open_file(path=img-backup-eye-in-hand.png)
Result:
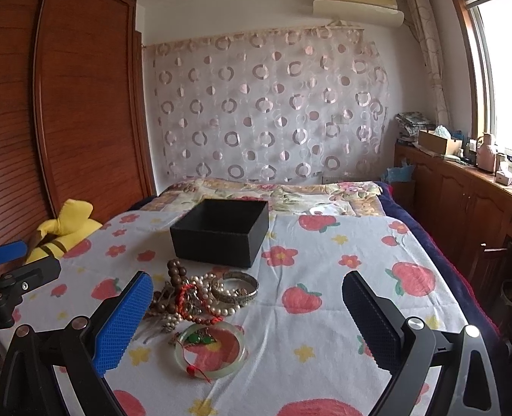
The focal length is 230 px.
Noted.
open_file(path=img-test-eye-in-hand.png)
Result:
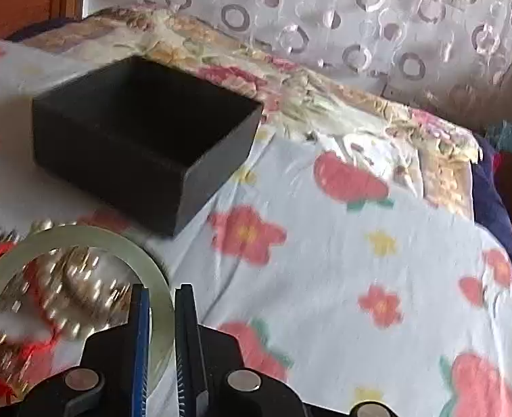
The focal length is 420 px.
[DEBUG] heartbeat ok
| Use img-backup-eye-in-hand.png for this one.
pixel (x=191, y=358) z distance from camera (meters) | 0.2 |
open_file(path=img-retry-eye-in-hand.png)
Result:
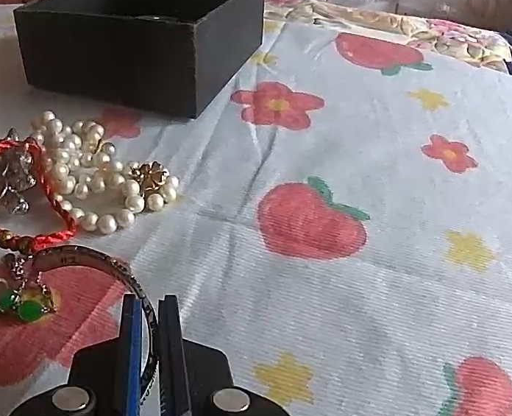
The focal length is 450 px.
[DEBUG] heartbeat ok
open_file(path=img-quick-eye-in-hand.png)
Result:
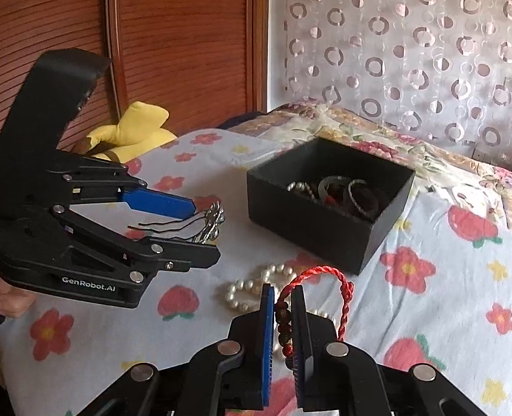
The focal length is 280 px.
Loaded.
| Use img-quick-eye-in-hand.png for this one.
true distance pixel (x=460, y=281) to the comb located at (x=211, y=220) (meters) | 0.2 |
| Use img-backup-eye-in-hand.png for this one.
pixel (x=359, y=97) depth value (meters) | 1.8 |
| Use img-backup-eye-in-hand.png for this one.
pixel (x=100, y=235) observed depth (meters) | 0.4 |
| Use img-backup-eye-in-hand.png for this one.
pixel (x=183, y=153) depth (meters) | 2.3 |
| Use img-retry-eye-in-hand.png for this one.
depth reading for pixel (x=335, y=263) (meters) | 0.2 |
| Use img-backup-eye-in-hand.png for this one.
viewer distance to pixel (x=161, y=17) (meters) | 1.7 |
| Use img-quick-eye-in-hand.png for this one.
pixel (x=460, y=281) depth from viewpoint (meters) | 0.2 |
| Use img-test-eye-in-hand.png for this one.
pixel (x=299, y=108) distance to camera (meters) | 1.1 |
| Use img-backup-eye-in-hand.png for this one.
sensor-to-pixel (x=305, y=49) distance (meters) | 1.8 |
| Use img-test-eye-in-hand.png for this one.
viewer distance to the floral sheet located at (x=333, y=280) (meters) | 0.3 |
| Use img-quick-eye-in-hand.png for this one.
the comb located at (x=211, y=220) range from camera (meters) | 0.2 |
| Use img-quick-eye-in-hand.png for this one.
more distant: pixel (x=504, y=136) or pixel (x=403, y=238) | pixel (x=504, y=136) |
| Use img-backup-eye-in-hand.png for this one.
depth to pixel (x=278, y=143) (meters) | 2.1 |
